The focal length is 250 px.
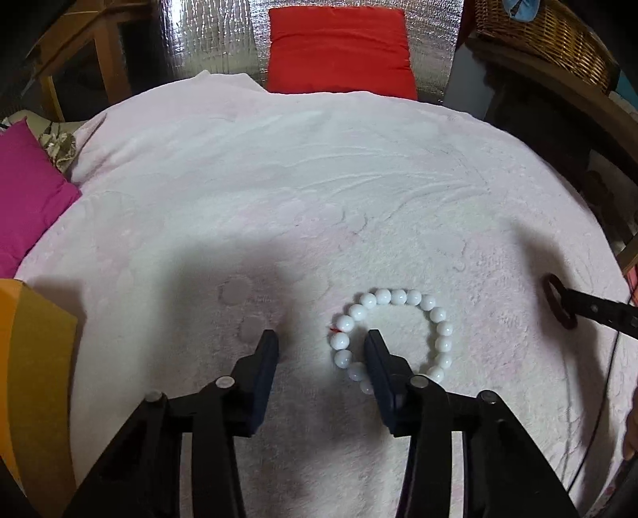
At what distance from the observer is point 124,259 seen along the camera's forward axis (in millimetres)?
158

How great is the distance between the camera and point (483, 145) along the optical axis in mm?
289

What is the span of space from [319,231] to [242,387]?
4.56 inches

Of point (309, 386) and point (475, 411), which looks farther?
point (309, 386)

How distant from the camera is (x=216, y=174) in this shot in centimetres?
21.4

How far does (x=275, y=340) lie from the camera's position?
0.379ft

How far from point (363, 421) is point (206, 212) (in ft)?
0.600

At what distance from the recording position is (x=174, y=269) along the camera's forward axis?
0.152 m

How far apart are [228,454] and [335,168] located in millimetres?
221

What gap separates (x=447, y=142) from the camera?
271 mm

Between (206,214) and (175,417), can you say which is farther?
(206,214)

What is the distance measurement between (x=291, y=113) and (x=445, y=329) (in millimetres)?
353

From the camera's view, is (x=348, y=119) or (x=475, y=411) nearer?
(x=475, y=411)

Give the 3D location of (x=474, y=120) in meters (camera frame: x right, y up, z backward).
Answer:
(0.346, 0.340, -0.380)

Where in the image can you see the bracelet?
[399,331]

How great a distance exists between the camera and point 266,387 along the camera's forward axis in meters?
0.088

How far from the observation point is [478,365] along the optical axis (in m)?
0.113

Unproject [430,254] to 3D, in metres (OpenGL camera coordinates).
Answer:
(0.077, 0.013, -0.155)
